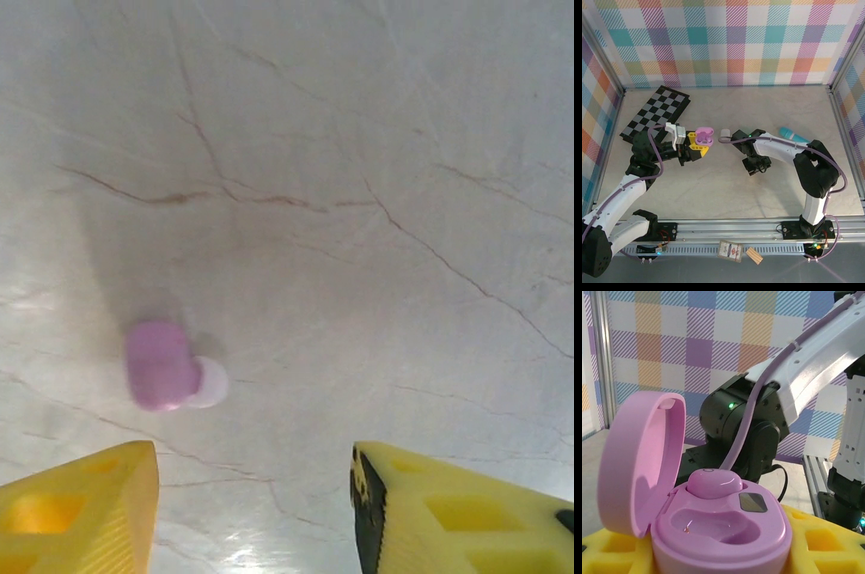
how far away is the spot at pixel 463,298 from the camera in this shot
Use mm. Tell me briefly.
Roughly 130 millimetres from the viewpoint.
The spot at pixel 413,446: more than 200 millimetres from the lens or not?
No.
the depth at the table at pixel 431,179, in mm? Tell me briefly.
Maybe 112 millimetres.
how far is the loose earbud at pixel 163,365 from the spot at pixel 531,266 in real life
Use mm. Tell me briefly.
That's roughly 100 millimetres.
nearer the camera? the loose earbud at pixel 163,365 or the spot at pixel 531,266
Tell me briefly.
That would be the loose earbud at pixel 163,365.
